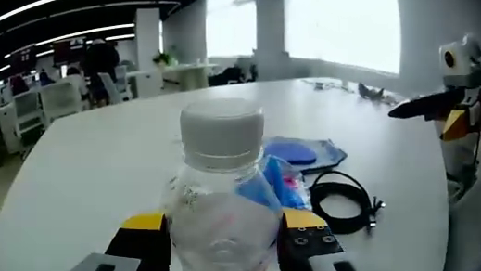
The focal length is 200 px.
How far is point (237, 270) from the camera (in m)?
0.08
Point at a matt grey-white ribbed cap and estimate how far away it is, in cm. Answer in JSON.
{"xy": [223, 133], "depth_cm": 6.8}
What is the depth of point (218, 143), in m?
0.07
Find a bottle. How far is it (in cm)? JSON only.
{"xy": [221, 221], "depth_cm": 7.1}
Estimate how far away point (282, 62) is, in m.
1.67
